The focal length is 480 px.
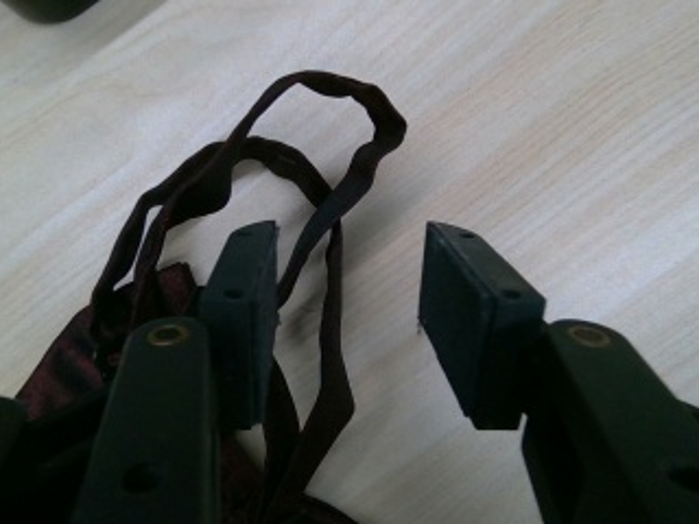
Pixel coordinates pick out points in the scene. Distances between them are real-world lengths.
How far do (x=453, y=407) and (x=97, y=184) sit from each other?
128 millimetres

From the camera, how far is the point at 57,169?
5.64 inches

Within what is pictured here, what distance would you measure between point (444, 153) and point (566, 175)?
1.42 inches

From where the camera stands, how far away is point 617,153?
143mm

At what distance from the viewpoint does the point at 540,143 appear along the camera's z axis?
14.3 centimetres

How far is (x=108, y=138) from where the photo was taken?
5.66 inches

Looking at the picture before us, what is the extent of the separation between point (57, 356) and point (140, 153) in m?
0.07

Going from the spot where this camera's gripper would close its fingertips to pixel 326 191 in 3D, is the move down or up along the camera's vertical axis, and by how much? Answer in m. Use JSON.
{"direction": "up", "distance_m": 0.023}

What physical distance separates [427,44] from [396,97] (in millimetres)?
18

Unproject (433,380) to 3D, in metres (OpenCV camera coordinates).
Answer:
(0.024, 0.035, 0.140)

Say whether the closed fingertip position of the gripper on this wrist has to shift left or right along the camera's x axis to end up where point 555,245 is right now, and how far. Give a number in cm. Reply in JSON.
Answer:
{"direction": "right", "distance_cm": 5.7}

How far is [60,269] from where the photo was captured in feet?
0.47

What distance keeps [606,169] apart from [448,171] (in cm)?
4.5

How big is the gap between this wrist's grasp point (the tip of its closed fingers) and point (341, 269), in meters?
0.03

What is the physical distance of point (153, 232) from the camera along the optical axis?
0.14m

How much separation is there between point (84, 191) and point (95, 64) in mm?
41

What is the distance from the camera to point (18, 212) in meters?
0.14

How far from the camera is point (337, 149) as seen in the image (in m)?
0.14

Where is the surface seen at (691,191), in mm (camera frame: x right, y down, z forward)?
(98, -21, 143)

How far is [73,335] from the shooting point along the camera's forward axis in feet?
0.40

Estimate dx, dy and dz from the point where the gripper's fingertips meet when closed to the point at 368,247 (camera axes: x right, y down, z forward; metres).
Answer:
(0.003, -0.006, 0.030)

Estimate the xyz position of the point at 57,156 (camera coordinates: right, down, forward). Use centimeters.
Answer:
(-9.2, -3.4, 14.4)
